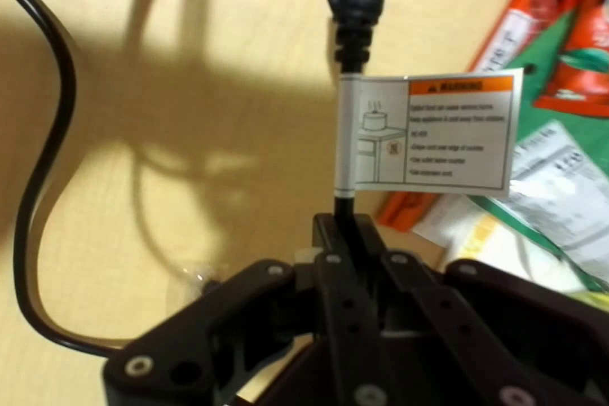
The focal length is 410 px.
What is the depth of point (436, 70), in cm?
25.5
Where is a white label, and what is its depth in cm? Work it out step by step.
Position in the image: (565, 198)
Opposite edges: (554, 243), (607, 178)
Apparent size = sqrt((607 - 554)^2 + (243 - 178)^2) = 84 px
True size: about 5.1 cm
Depth = focal length * true size / apparent size = 410 * 5.1 / 84 = 24.9 cm
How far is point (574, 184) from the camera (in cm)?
25.7
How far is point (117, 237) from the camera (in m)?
0.28
